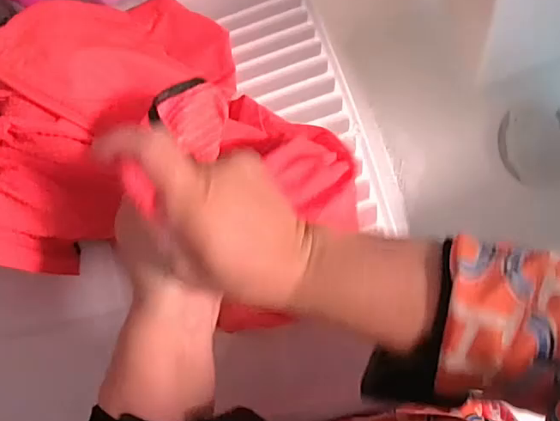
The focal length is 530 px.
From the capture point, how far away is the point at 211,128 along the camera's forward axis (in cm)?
35.1

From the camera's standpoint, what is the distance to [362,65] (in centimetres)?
60.7

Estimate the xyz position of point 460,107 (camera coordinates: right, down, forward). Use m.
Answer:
(0.221, -0.117, 0.600)

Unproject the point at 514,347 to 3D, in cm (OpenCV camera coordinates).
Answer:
(12.3, 7.1, 24.6)

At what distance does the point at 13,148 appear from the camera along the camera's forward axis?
36.1 cm

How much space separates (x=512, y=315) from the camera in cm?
25.1

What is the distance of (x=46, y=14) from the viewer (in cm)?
39.4

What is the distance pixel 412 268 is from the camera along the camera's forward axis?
272mm

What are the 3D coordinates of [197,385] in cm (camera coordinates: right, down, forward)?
(-4.8, 11.0, 31.5)

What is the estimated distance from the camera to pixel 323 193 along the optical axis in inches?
13.73

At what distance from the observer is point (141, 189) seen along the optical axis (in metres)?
0.261

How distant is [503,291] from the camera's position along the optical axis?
0.257 m
